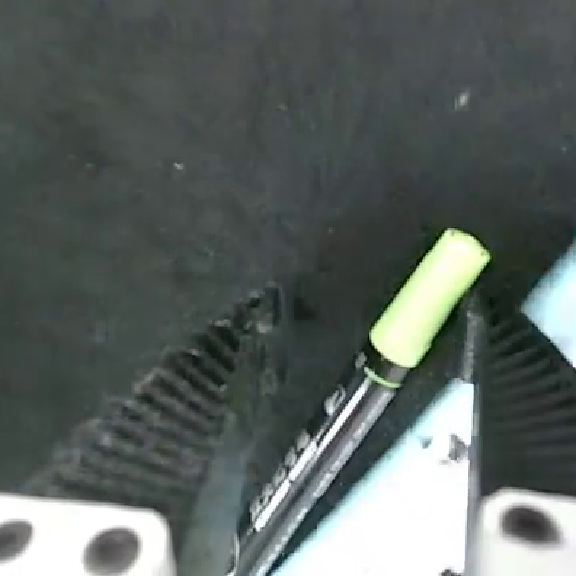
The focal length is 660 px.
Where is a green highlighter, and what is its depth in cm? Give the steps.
Position in the image: (403, 332)
Edges: (333, 391), (376, 421)
Size in pixels = sqrt((376 - 333)^2 + (421 - 391)^2) = 52 px
True size: about 1.0 cm
Depth = focal length * true size / size in pixels = 660 * 1.0 / 52 = 12.7 cm
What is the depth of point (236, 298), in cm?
13.0
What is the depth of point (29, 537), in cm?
7.6
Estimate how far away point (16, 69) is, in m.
0.115
